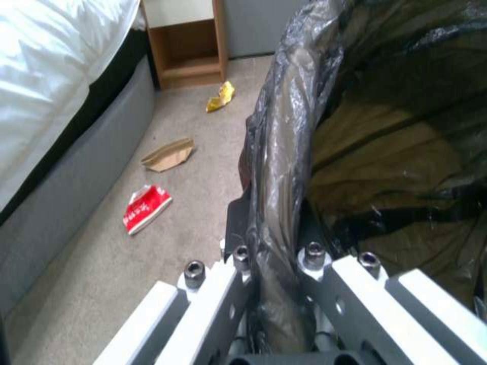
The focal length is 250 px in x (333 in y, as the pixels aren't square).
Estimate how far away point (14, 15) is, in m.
0.534
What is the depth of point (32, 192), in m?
0.632
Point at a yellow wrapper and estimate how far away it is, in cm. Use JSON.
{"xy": [227, 90], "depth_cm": 131.8}
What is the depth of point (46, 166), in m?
0.669
